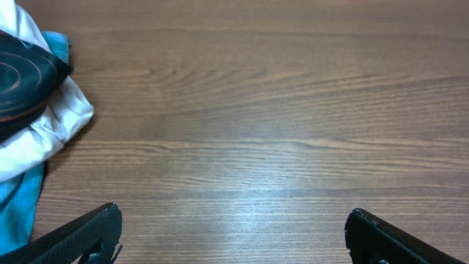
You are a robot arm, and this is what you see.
- How far is the white garment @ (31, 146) beyond where the jaws currently end, along the gripper axis, in mm? Just the number.
= 147
- What lateral offset separates the white garment from the gripper's fingertips, in mm?
= 216 to the left
